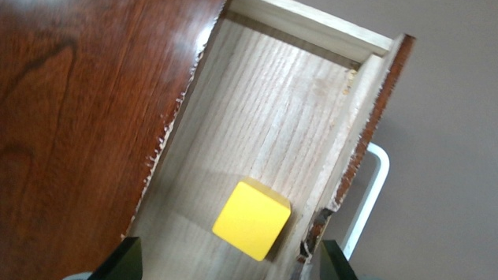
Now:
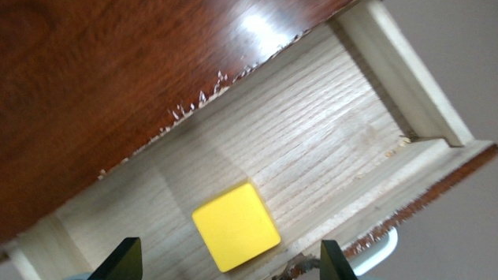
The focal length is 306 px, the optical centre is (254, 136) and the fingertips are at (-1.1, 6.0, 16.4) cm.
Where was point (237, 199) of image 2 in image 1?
[238, 199]
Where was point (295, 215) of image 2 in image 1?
[300, 185]
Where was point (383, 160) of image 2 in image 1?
[344, 99]
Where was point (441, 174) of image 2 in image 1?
[380, 85]
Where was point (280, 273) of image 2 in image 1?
[306, 235]
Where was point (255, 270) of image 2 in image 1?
[288, 246]
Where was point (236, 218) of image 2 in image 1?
[247, 214]
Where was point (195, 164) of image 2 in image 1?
[200, 191]
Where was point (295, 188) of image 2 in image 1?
[287, 163]
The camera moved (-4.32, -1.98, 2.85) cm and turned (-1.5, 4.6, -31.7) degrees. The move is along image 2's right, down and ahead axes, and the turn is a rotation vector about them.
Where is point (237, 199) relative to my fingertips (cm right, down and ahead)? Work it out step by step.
In image 1: (238, 199)
Lens distortion: small
With the camera's turn undone = (238, 199) rotated by (1.5, -4.6, 31.7) degrees = (186, 167)
Disparity in x = 186 - 237 = -51 px
Pixels from centre = 186 - 254 = -68 px
Depth = (focal length * move right - pixels from centre * move ahead) / disparity = (306 * (-4.32) - (-68) * 2.85) / (-51) = (-1321.92 - (-193.8)) / (-51) = -1128.12 / (-51) = 22.1 cm
Right of the camera = (x - centre x) * depth / focal length = (237 - 254) * 22.1 / 306 = -1.2 cm
Down from the camera = (y - centre y) * depth / focal length = (199 - 136) * 22.1 / 306 = 4.6 cm
Offset = (right, down, depth) - fingertips = (-1.2, 4.6, 22.1) - (-1.1, 6.0, 16.4) = (-0.1, -1.4, 5.7) cm
Between the fingers? no
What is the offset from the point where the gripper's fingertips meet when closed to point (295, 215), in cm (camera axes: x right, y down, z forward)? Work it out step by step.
In image 1: (300, 185)
Lens distortion: small
With the camera's turn undone = (300, 185) rotated by (1.5, -4.6, 31.7) degrees = (246, 187)
Disparity in x = 246 - 295 = -49 px
Pixels from centre = 246 - 254 = -8 px
Depth = (focal length * move right - pixels from centre * move ahead) / disparity = (306 * (-4.32) - (-8) * 2.85) / (-49) = (-1321.92 - (-22.8)) / (-49) = -1299.12 / (-49) = 26.5 cm
Right of the camera = (x - centre x) * depth / focal length = (295 - 254) * 26.5 / 306 = 3.6 cm
Down from the camera = (y - centre y) * depth / focal length = (215 - 136) * 26.5 / 306 = 6.8 cm
Offset = (right, down, depth) - fingertips = (3.6, 6.8, 26.5) - (-1.1, 6.0, 16.4) = (4.7, 0.8, 10.1) cm
Between the fingers? no
